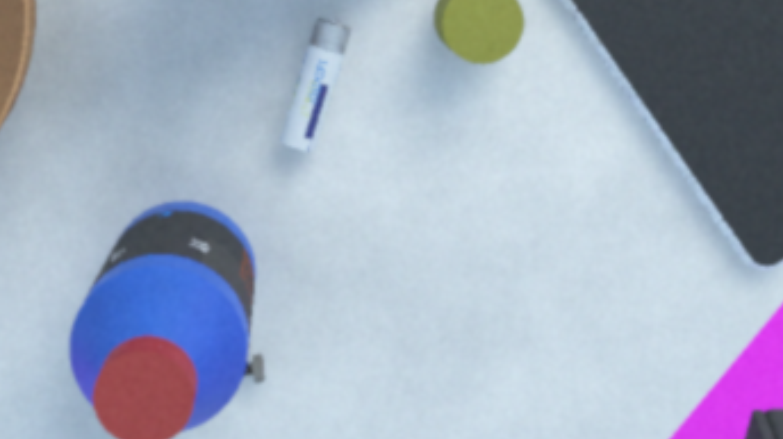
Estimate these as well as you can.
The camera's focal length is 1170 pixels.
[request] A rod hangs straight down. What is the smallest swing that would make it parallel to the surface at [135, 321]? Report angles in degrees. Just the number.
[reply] 33
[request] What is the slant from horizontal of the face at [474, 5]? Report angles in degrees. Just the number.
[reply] 0
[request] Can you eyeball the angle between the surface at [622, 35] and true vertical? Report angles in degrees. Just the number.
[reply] 90
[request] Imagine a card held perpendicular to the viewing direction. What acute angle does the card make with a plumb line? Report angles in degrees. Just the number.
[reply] 75
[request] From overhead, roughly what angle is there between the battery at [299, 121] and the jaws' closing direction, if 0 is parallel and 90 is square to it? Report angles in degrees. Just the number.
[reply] 74
